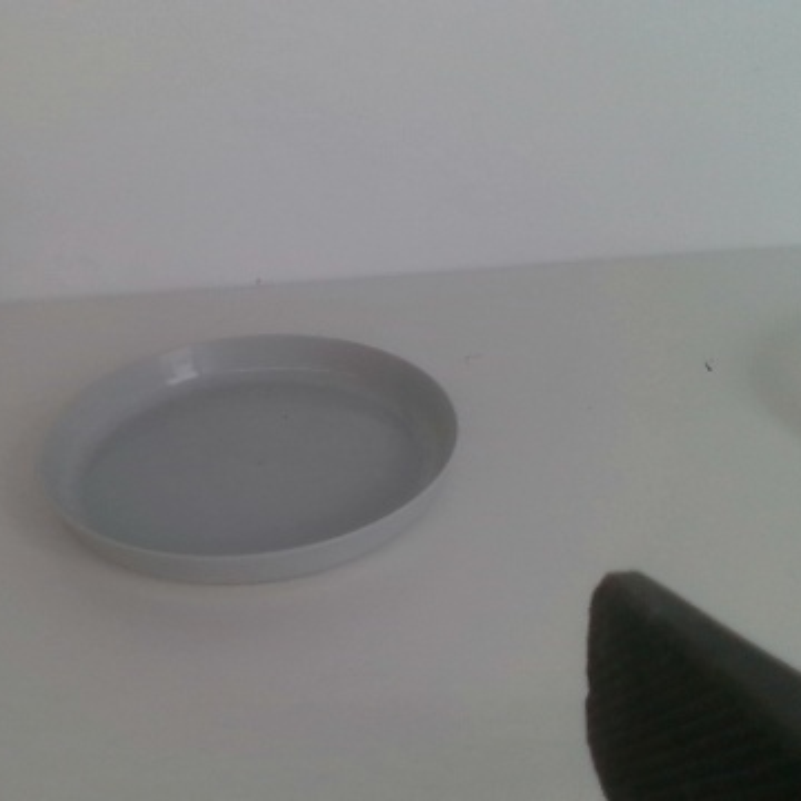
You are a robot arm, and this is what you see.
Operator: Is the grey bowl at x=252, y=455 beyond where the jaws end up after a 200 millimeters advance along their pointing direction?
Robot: Yep.
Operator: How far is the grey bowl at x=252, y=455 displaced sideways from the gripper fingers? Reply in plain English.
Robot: 6 millimeters left, roughly.
